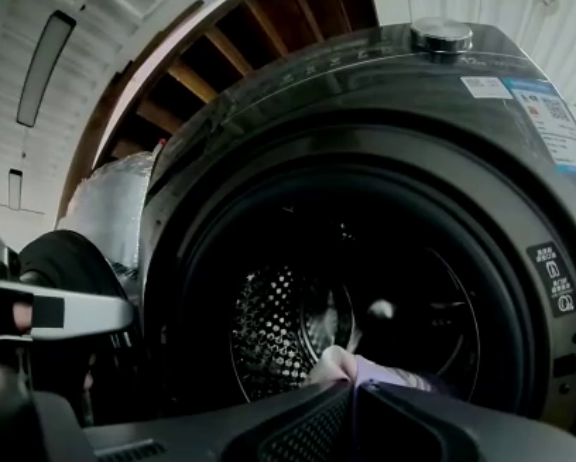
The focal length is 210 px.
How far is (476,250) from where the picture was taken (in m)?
0.107

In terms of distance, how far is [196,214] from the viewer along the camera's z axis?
0.872 ft

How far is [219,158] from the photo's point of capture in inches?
9.86

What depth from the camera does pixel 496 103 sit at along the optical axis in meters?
0.111

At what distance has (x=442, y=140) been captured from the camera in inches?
5.27

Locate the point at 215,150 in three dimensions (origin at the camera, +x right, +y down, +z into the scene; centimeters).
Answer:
(-8.7, -9.5, 26.1)

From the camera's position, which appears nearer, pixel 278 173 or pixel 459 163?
pixel 459 163

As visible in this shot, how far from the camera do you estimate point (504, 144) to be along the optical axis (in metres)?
0.098

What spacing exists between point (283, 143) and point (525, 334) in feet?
0.858

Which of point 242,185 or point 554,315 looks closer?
point 554,315

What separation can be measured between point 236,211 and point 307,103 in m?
0.124

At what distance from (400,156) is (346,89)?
3.48 inches

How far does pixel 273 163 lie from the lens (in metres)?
0.216

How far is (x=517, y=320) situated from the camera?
0.079m

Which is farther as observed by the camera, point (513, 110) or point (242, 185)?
point (242, 185)

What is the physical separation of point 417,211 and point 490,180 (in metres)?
0.060

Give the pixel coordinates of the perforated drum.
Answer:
(270, 329)

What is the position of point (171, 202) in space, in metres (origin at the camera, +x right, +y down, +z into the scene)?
(-0.156, -0.041, 0.294)
